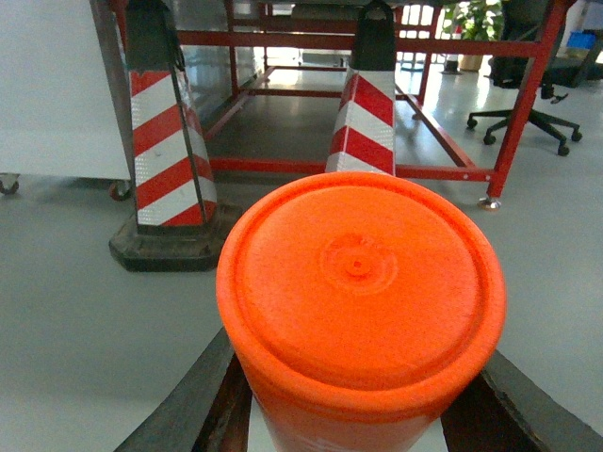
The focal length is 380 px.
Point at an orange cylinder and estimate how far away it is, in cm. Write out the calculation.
Pixel: (360, 301)
Endpoints: (220, 312), (505, 312)
Apparent size = 505 - 220 = 285 px
Physical size ≈ 4.7 cm
Depth = focal length * physical size / apparent size = 380 * 4.7 / 285 = 6.3 cm
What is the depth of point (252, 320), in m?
0.061
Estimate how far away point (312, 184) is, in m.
0.073
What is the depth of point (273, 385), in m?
0.059
